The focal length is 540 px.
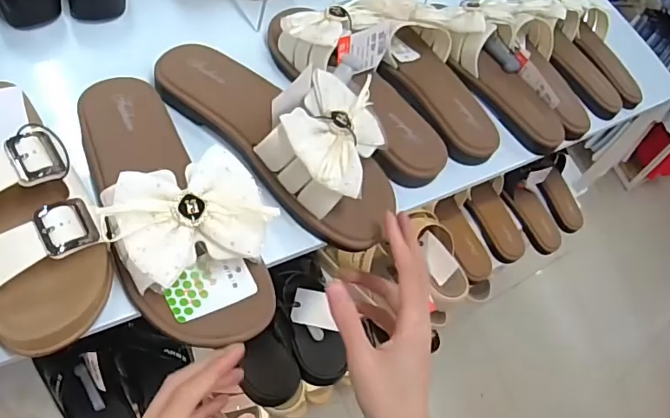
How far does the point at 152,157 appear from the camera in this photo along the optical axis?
38.6 centimetres

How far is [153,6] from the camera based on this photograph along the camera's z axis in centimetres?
52.5

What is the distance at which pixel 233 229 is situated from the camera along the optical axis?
1.108 feet

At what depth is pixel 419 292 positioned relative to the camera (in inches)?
15.54

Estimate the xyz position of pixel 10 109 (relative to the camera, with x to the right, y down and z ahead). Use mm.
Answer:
(-228, -78, 332)

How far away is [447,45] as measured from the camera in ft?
1.879

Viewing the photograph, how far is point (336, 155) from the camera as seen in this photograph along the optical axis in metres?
0.392

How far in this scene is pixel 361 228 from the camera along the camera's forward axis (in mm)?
421

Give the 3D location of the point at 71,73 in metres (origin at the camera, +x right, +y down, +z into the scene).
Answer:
(-0.235, -0.132, 0.441)

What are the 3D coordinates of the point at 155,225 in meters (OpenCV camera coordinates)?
(-0.111, 0.009, 0.319)

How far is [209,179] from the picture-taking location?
337 mm

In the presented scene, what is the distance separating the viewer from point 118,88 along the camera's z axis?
16.37 inches
